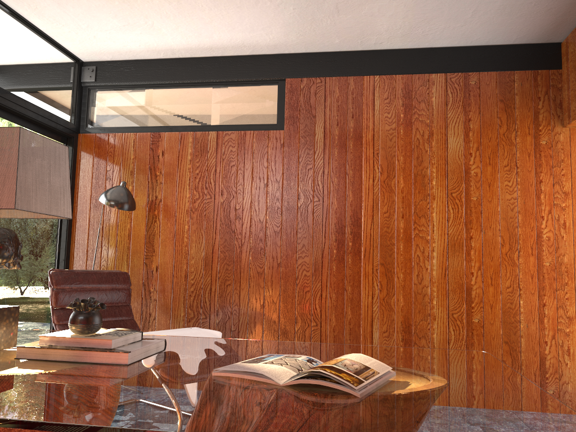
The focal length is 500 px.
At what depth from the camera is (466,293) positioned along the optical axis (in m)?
3.47

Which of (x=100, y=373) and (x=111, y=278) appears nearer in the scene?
(x=100, y=373)

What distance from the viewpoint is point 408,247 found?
11.7 feet

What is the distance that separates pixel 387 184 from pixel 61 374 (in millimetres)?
2745

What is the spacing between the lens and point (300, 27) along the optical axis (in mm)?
3434

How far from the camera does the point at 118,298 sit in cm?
342

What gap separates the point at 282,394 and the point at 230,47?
3141 millimetres

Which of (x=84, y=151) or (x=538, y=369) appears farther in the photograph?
(x=84, y=151)

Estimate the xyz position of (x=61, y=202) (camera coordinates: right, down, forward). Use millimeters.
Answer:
(-829, -50, 1826)

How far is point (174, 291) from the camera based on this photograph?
3.79 m

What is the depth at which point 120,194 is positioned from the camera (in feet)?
11.4

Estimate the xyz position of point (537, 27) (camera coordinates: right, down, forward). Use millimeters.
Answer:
(1680, -1267, 3358)

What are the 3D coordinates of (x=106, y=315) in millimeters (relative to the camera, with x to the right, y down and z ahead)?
(-1205, 657, 3302)

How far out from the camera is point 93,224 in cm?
394

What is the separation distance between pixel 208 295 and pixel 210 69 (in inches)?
69.4

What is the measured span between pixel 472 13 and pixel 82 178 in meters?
3.10

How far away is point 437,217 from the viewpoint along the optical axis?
3.55 meters

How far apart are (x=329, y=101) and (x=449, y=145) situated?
0.94 metres

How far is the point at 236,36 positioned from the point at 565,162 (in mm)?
2480

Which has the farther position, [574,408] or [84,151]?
[84,151]

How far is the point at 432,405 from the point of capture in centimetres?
111

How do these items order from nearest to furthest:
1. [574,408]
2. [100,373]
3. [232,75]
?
1. [100,373]
2. [574,408]
3. [232,75]

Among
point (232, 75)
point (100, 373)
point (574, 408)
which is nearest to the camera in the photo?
point (100, 373)
